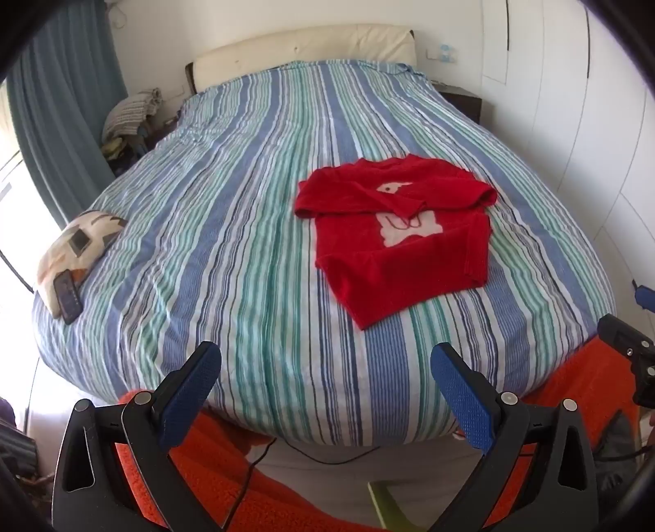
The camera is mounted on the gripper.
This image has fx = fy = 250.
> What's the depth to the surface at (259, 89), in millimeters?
1187 mm.
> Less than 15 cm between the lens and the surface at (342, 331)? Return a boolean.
False
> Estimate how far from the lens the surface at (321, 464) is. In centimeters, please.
61.3 cm.
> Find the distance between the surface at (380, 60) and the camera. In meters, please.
1.188 m.
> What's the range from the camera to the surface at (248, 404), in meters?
0.271 m.
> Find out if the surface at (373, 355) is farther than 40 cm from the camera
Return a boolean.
False
